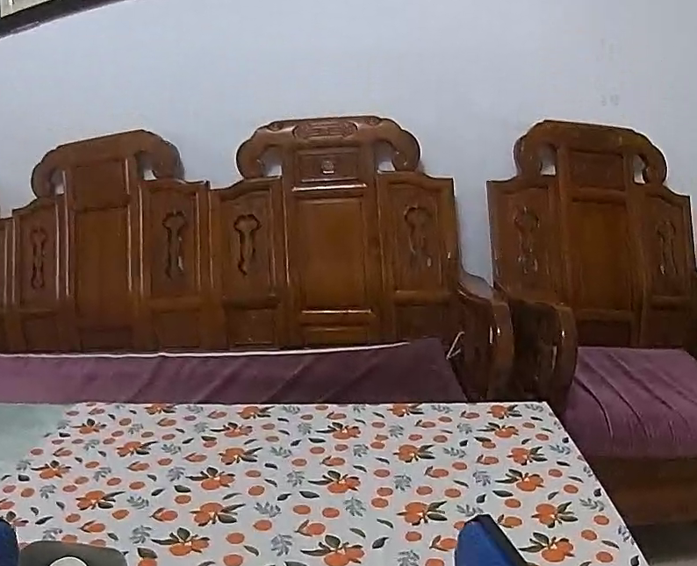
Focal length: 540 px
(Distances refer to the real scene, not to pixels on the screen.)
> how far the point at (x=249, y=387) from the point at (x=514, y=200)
around 3.0 ft
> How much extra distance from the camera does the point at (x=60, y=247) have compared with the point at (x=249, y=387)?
around 1.1 ft
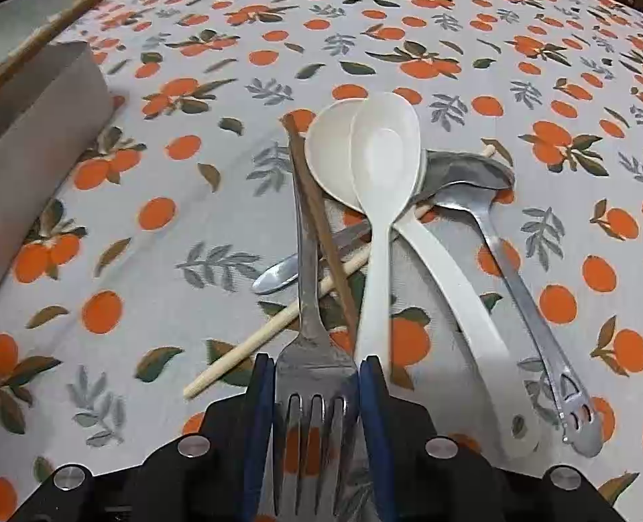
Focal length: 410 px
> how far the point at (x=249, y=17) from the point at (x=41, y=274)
around 0.9 ft
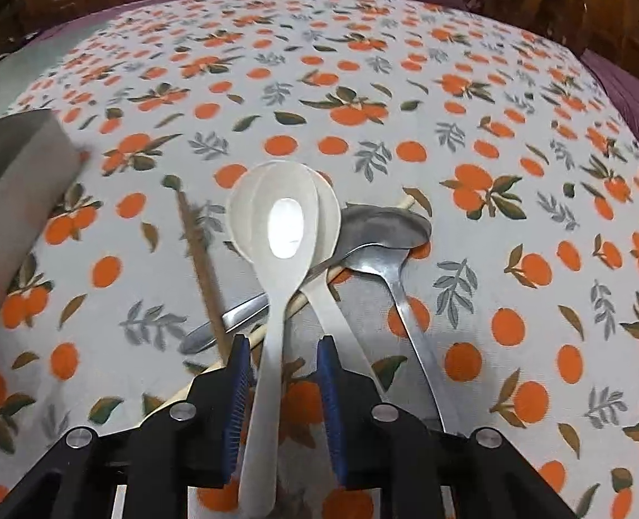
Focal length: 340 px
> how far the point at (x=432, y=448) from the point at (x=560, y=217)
around 0.7 ft
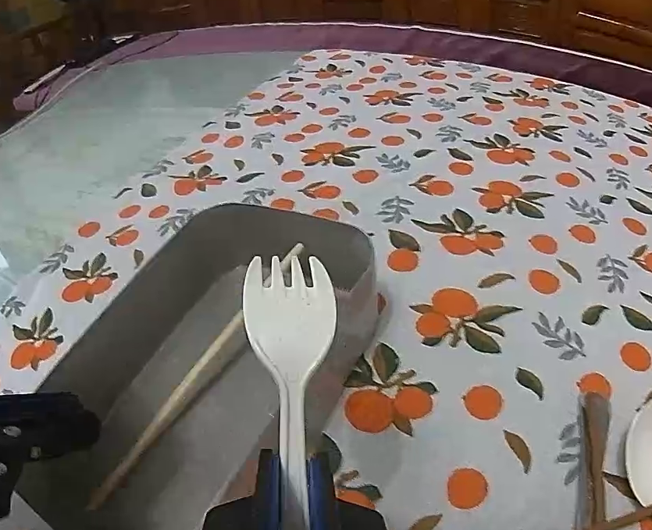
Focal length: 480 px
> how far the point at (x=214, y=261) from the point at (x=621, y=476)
around 0.9 ft
